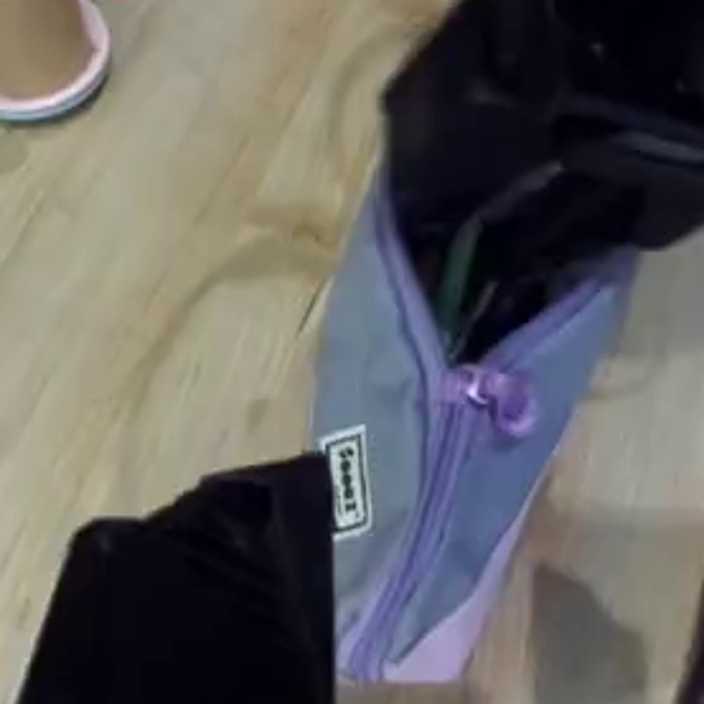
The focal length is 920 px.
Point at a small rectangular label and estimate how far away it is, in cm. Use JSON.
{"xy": [354, 479], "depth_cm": 33.2}
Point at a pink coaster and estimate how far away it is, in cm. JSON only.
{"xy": [11, 110], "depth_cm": 43.5}
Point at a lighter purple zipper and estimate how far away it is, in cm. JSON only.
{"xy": [451, 433], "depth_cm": 29.9}
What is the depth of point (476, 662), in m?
0.36
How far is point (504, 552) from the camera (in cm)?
35.9
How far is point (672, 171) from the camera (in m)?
0.25
